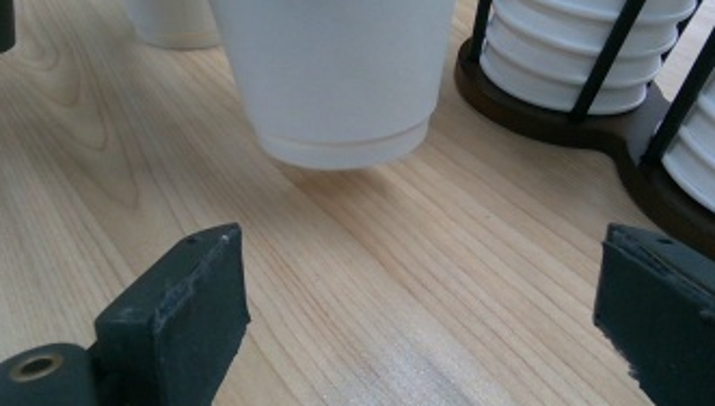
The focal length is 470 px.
[INFO] d_depth(the spot at pixel [262, 132], the white paper cup at pixel [333, 50]): 3 centimetres
[INFO] d_depth(the spot at pixel [642, 55], the spot at pixel [3, 279]): 4 centimetres
[INFO] d_depth(the spot at pixel [130, 63], the spot at pixel [547, 163]): 4 centimetres
[INFO] d_depth(the spot at pixel [517, 154], the spot at pixel [411, 137]): 6 centimetres
[INFO] the white paper cup at pixel [333, 50] → the spot at pixel [517, 154] length: 12 centimetres
[INFO] 3D distance between the spot at pixel [547, 163] and the spot at pixel [411, 137]: 9 centimetres
